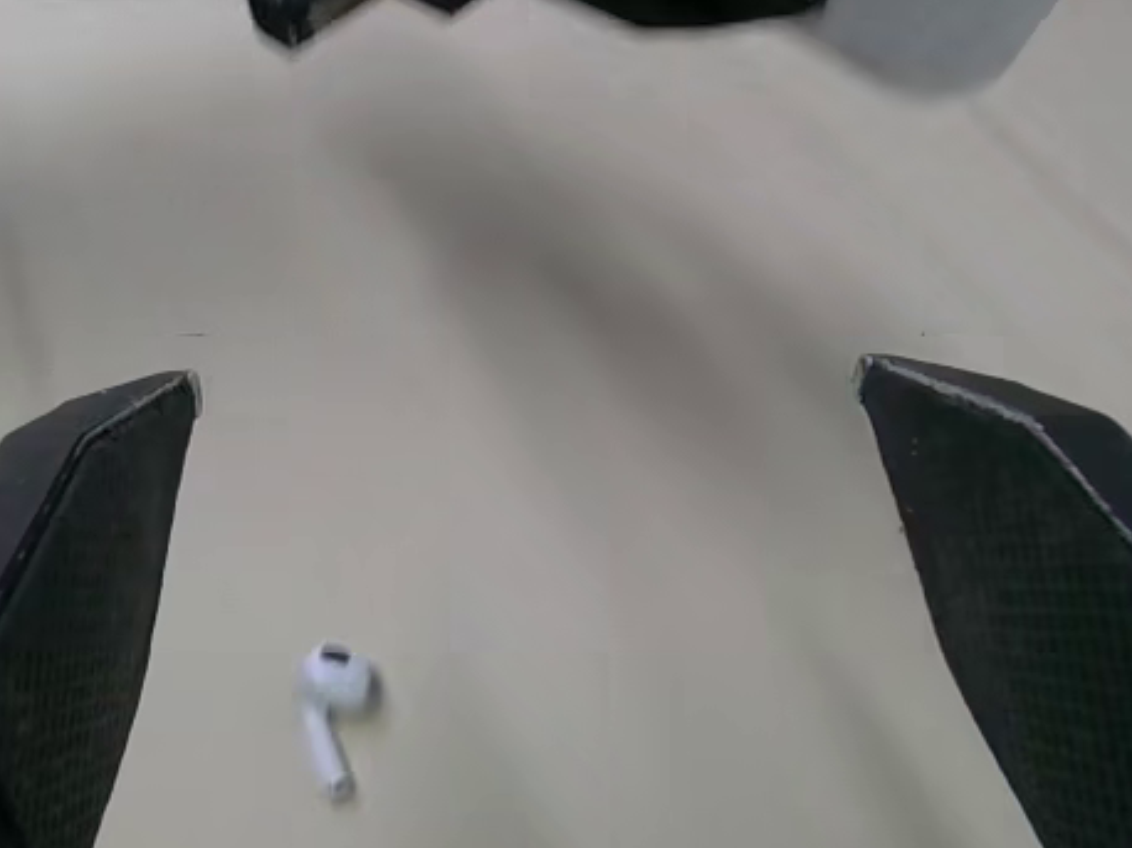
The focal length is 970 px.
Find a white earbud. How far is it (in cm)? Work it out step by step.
Location: (337, 678)
Edges: (338, 646), (338, 799)
Size in the image = 799 − 646 = 153 px
Actual size ≈ 3.1 cm
Distance from the camera = focal length × actual size / size in the image = 970 × 3.1 / 153 = 19.7 cm
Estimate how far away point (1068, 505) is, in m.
0.069
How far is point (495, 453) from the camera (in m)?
0.250
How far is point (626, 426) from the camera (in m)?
0.252
